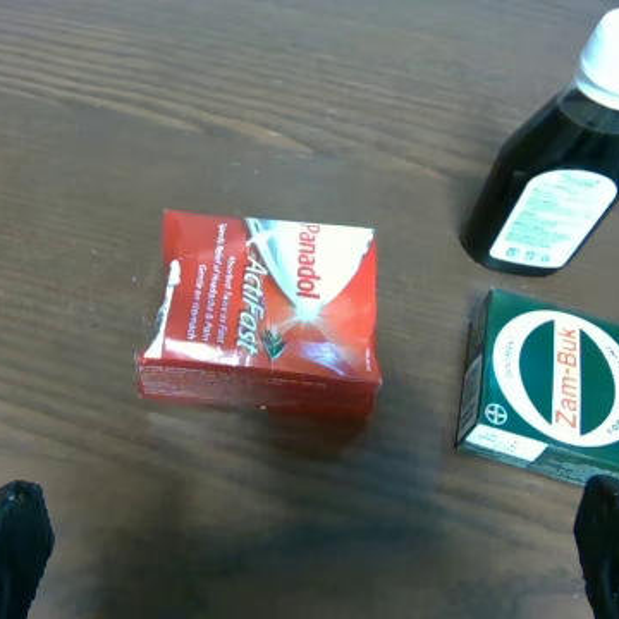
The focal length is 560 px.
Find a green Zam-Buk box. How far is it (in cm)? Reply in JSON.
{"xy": [554, 396], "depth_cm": 19.8}
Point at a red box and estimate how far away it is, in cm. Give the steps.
Position in the image: (263, 343)
Opposite edges: (163, 306), (374, 324)
Apparent span = sqrt((374 - 163)^2 + (324 - 306)^2) = 212 px
Actual span ≈ 7.5 cm
Distance = focal length * actual span / apparent span = 560 * 7.5 / 212 = 19.8 cm
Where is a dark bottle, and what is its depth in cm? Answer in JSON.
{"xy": [557, 181], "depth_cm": 21.4}
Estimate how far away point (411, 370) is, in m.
0.23
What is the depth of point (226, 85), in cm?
32.0
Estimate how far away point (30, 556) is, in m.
0.09
